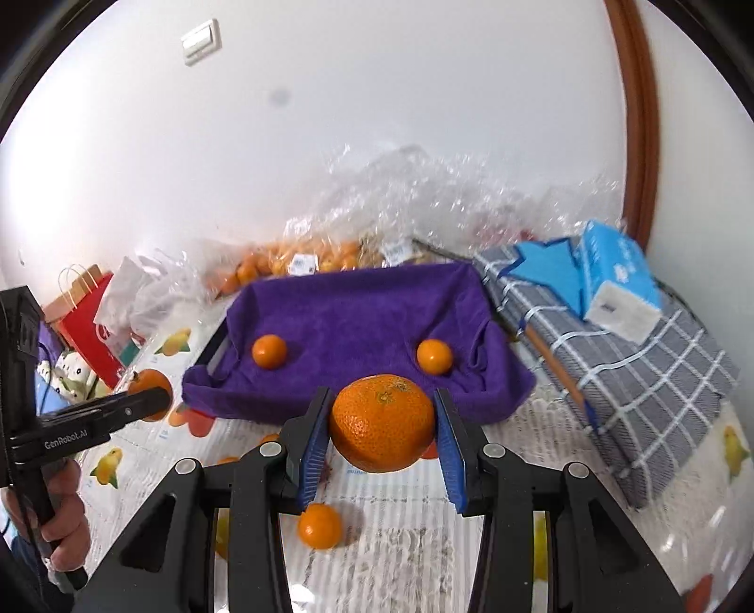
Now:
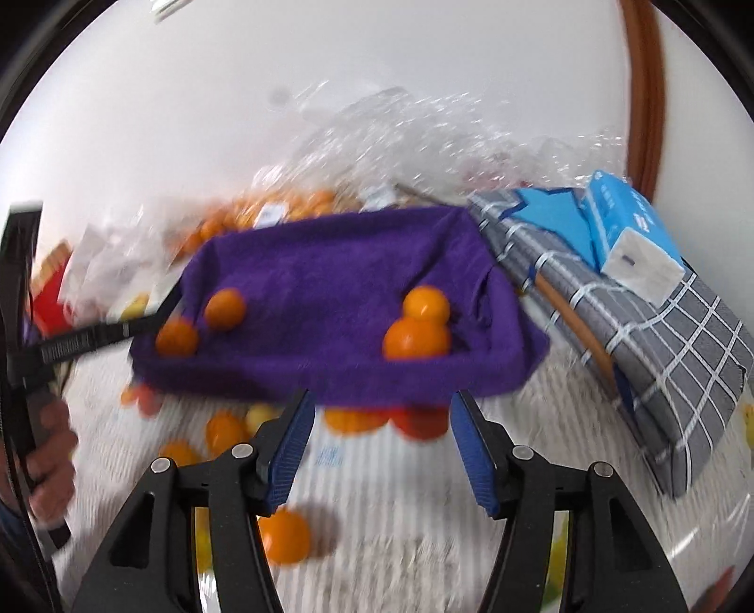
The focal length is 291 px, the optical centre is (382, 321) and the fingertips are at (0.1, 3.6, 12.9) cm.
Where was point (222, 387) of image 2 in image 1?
[270, 414]
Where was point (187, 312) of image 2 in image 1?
[232, 349]
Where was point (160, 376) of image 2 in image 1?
[211, 403]
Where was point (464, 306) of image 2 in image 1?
[465, 352]
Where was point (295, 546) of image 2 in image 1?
[329, 534]
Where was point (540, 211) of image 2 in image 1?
[535, 265]
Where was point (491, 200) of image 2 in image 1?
[491, 260]
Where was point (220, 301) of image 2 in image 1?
[265, 343]
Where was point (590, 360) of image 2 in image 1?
[567, 396]
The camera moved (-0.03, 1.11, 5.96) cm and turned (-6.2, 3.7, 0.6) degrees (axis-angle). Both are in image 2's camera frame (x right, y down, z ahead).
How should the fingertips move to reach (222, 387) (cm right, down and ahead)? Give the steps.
Match in image 1: (270, 414)
Lens distortion: too large to triangulate
Depth ≈ 18.7 cm
Right of the camera ≈ -11.8 cm
Down from the camera ≈ 4.9 cm
From the fingertips = (right, down, depth) - fingertips = (-11.8, 4.9, 18.7) - (0.1, 3.6, 12.9) = (-11.9, 1.3, 5.8) cm
If I closed now, would that point be between the fingertips? no
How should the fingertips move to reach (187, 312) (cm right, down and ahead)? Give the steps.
Match in image 1: (232, 349)
Lens distortion: too large to triangulate
Depth ≈ 26.4 cm
Right of the camera ≈ -21.2 cm
Down from the camera ≈ -0.9 cm
From the fingertips = (right, down, depth) - fingertips = (-21.2, -0.9, 26.4) - (0.1, 3.6, 12.9) = (-21.3, -4.5, 13.5) cm
If I closed now, would that point be between the fingertips? no
